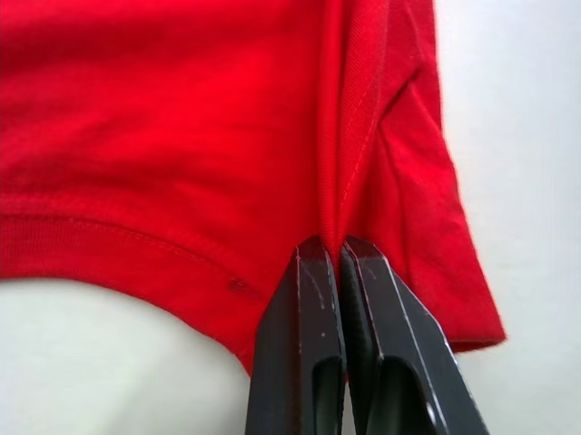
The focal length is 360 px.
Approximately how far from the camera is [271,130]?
110 millimetres

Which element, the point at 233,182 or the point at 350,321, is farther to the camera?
the point at 233,182

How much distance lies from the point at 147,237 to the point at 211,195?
0.020 meters

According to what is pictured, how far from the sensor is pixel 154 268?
9.2 cm

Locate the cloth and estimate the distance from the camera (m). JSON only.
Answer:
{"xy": [272, 137], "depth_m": 0.109}

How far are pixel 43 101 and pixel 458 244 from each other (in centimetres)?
12.2

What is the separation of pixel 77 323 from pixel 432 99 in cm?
13.4

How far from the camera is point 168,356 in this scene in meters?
0.094

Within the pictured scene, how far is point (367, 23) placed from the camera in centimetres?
9.9

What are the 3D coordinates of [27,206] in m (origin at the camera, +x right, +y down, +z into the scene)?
(-0.066, -0.003, 0.088)

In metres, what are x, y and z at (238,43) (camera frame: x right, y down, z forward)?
(-0.017, -0.057, 0.115)

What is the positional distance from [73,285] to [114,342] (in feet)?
0.060

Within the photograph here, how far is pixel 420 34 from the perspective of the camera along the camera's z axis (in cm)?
13.5

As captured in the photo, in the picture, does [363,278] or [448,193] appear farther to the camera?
[448,193]

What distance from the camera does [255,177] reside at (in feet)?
0.343

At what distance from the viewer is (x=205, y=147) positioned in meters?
0.104

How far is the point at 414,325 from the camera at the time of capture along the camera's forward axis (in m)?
0.062

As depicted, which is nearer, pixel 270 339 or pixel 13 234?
pixel 270 339
